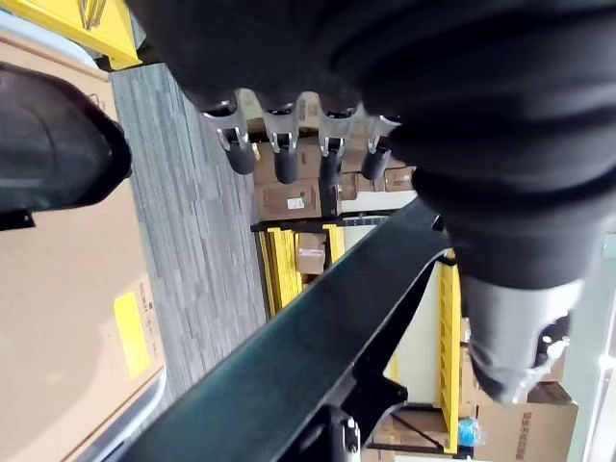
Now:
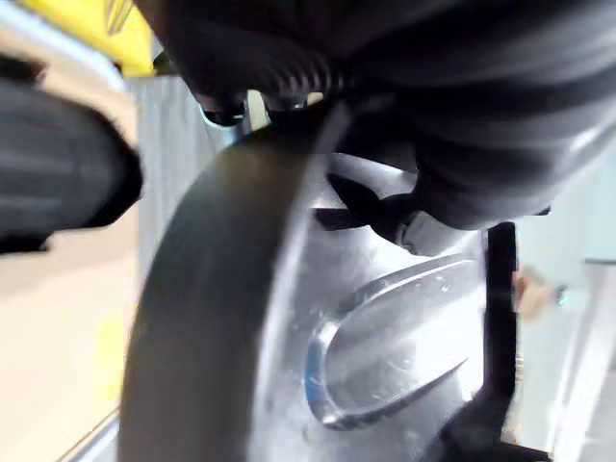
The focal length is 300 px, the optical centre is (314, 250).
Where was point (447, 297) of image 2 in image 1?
hidden
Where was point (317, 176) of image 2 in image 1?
moved
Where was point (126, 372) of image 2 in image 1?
on the gripper
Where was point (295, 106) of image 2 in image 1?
on the gripper
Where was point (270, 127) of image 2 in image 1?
on the gripper
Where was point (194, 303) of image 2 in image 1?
on the gripper
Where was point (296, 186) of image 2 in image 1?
moved
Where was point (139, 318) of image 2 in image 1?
on the gripper
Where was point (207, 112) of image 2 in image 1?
on the gripper
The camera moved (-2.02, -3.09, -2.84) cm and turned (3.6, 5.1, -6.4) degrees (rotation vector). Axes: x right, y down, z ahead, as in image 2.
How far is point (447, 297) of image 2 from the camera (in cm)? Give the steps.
In image 1: hidden, so can't triangulate
Depth by eye: about 19.2 cm
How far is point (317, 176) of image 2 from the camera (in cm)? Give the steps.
In image 1: it moved, so can't triangulate
Depth by eye: about 6.6 cm
